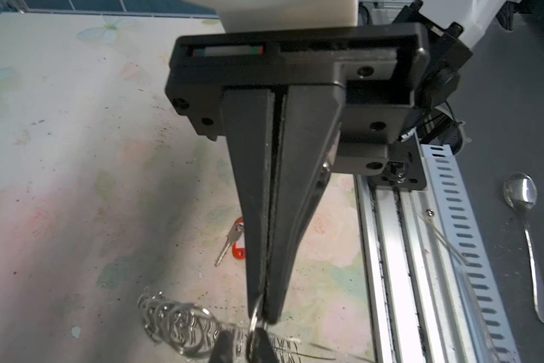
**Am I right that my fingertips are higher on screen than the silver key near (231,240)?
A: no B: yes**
A

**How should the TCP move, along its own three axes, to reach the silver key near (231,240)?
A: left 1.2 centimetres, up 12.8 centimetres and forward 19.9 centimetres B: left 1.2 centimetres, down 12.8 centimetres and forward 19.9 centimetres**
B

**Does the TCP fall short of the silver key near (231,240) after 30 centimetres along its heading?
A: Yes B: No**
B

